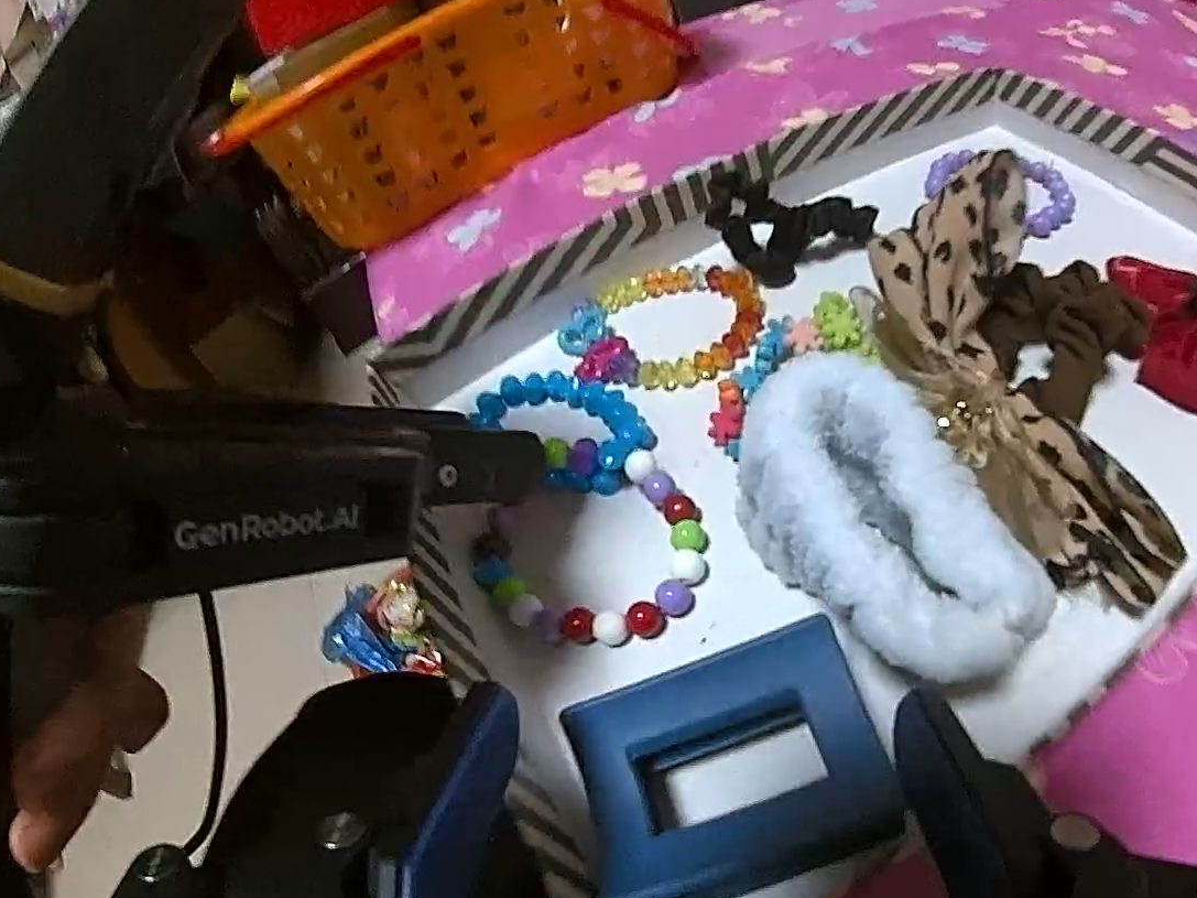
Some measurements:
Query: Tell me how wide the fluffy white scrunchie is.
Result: Probably around 4.5 centimeters.
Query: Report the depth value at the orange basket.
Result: Close to 31.5 centimeters.
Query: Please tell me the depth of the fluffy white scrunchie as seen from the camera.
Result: 13.8 centimeters or so.
